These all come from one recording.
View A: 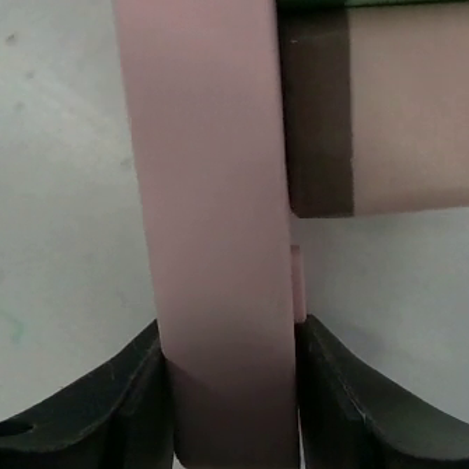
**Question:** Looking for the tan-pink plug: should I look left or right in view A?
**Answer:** right

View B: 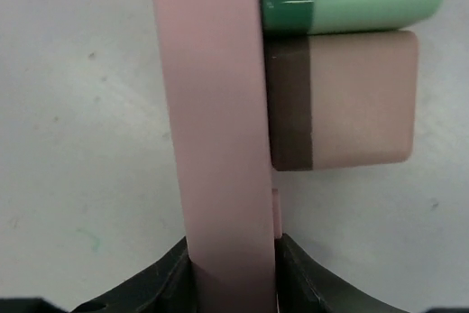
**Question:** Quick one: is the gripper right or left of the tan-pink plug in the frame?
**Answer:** left

